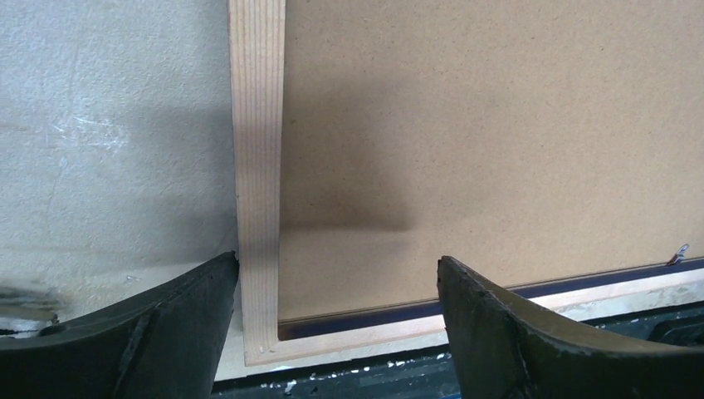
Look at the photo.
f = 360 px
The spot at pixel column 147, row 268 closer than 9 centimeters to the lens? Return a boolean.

false

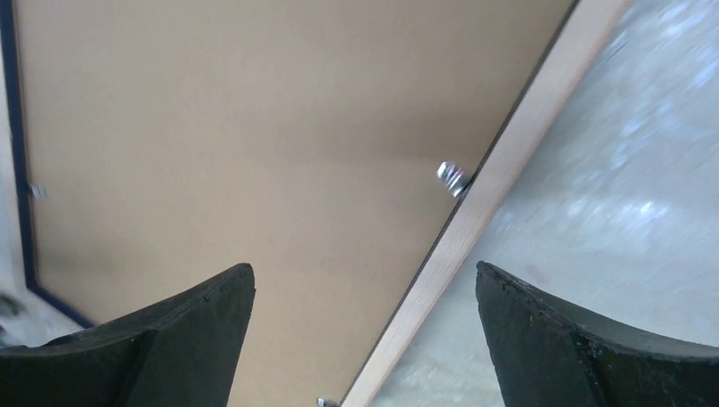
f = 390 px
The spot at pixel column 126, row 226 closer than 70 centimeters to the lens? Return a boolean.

true

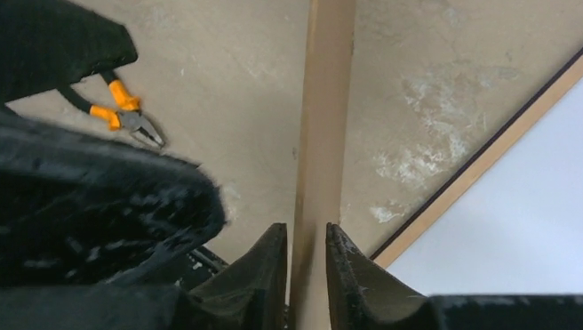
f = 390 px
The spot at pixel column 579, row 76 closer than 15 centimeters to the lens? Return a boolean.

false

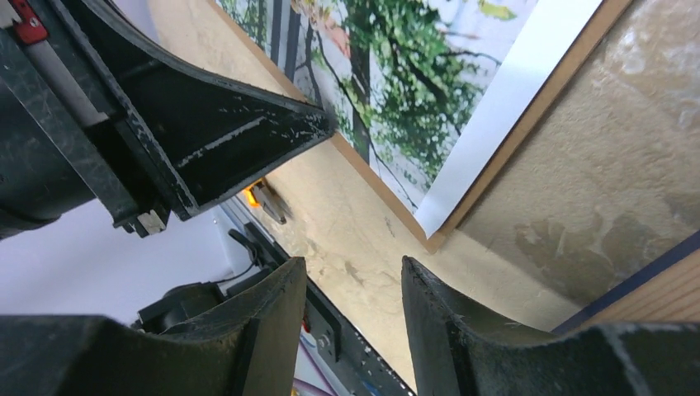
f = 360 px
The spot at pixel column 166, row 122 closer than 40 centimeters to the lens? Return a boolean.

true

